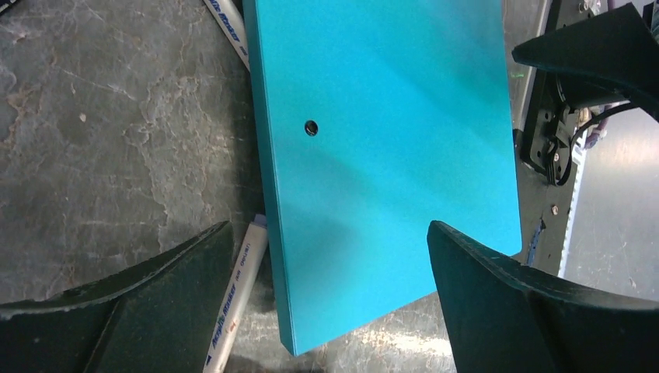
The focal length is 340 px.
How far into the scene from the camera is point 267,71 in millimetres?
160

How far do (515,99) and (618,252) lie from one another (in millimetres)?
274

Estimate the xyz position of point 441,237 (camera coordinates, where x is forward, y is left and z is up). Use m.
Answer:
(0.130, -0.041, -0.019)

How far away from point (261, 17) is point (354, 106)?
6.5 cm

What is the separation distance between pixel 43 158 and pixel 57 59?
0.145 feet

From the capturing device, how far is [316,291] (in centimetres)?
17.0

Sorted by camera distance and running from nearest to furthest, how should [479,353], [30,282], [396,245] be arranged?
[479,353]
[30,282]
[396,245]

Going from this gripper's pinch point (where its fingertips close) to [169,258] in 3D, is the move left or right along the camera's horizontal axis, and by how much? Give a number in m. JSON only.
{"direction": "left", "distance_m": 0.048}

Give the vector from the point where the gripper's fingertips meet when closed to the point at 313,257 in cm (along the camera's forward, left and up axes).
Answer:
(2.1, 0.9, -1.7)

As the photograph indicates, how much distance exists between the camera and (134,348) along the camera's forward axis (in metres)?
0.075

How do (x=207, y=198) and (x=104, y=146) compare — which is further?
(x=207, y=198)

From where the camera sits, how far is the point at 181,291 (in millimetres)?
97

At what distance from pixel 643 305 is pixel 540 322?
0.056 feet

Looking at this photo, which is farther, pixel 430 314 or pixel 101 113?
pixel 430 314

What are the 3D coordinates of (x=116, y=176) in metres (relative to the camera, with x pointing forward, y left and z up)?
(0.157, 0.103, 0.006)

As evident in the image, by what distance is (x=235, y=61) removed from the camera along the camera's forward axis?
0.604 ft

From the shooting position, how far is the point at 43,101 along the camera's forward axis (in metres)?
0.143

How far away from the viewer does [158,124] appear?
0.166 meters

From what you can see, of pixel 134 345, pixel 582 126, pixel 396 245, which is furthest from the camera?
pixel 582 126

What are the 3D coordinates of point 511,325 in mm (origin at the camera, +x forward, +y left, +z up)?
(80, -42, -33)

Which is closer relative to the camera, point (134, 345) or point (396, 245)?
point (134, 345)

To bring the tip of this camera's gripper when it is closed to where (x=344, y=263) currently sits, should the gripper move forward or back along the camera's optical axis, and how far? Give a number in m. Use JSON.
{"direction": "forward", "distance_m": 0.031}

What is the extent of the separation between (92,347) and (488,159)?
26.8 centimetres

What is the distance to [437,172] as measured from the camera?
22.9 centimetres

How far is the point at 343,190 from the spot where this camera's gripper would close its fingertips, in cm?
3.8

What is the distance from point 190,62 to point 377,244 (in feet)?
0.462

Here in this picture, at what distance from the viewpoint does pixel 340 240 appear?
0.589 feet
